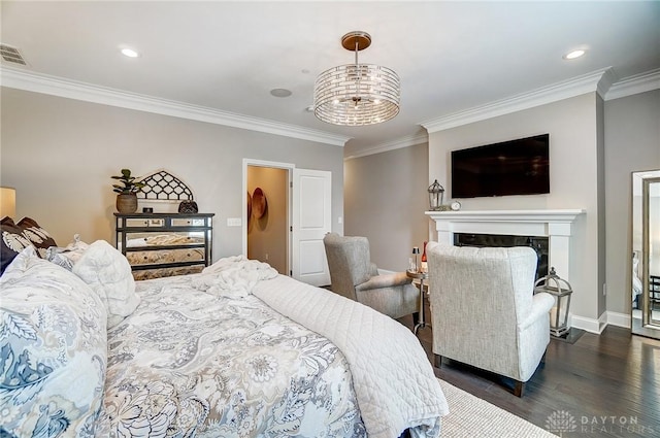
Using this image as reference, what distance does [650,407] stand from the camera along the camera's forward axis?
197cm

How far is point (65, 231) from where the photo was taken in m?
3.38

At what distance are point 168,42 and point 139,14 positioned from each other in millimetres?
358

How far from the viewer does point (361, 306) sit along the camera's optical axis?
1.68 metres

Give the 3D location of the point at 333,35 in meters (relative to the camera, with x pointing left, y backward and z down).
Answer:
(-0.03, -2.50, -1.51)

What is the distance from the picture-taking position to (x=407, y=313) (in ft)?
11.0

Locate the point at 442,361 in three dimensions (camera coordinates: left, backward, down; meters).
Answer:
(-0.97, -2.62, 1.22)

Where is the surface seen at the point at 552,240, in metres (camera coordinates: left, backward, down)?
(-2.56, -3.51, 0.25)

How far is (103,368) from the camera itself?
0.93 metres

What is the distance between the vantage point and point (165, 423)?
88 cm

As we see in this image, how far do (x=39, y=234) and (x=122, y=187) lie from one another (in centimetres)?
183

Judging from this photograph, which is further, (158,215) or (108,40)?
(158,215)

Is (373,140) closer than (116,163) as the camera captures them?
No

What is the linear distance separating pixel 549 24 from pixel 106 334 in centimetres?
348

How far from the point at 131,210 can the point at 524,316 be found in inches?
154

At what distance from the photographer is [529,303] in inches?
82.1

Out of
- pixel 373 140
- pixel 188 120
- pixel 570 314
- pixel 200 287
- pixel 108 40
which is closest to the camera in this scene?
pixel 200 287

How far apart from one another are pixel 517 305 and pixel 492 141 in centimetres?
288

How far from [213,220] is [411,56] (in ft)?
10.6

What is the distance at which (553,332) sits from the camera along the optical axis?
319cm

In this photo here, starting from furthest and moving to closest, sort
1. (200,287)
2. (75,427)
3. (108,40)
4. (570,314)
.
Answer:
(570,314) > (108,40) > (200,287) > (75,427)

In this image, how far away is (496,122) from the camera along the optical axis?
13.5 feet

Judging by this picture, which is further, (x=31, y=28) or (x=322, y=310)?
(x=31, y=28)
